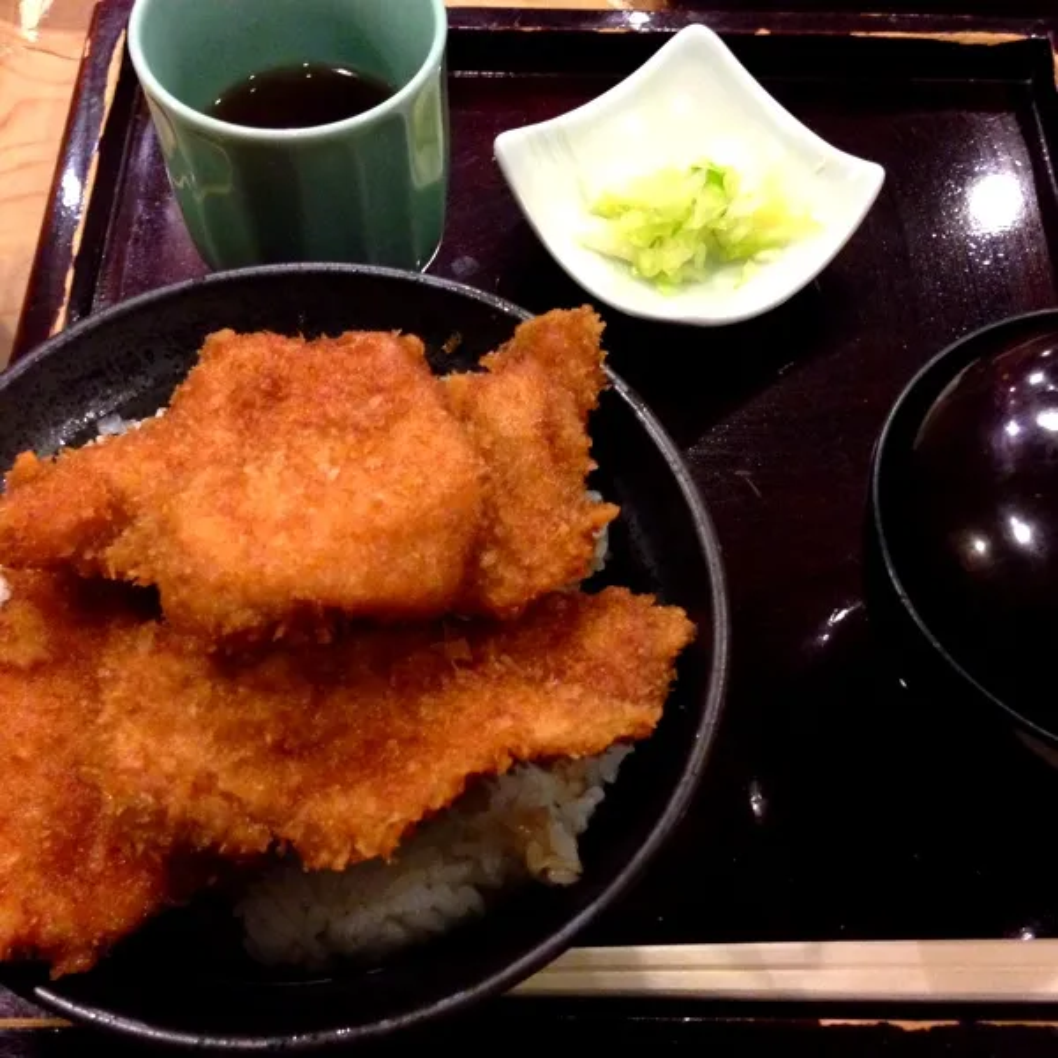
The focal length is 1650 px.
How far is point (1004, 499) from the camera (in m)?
0.348
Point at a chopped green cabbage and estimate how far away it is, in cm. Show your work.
Pixel: (695, 223)
Edge pixels: (584, 233), (810, 214)
Size in the image = √((810 − 584)² + (233 − 214)²) = 227 px
True size ≈ 6.2 cm
Depth = focal length × true size / size in the image = 1650 × 6.2 / 227 = 45.1 cm
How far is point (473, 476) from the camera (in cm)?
33.2
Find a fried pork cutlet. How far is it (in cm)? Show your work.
Pixel: (371, 722)
Edge pixels: (101, 774), (672, 663)
Size in the image = √((672 − 101)² + (774 − 663)²) = 582 px
True size ≈ 11.7 cm
Depth = focal length × true size / size in the image = 1650 × 11.7 / 582 = 33.2 cm
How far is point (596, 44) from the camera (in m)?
0.485
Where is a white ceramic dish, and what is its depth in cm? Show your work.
Pixel: (683, 131)
Edge pixels: (496, 156), (877, 194)
Size in the image = √((877 − 496)² + (194 − 156)²) = 383 px
True size ≈ 10.8 cm
Depth = focal length × true size / size in the image = 1650 × 10.8 / 383 = 46.5 cm
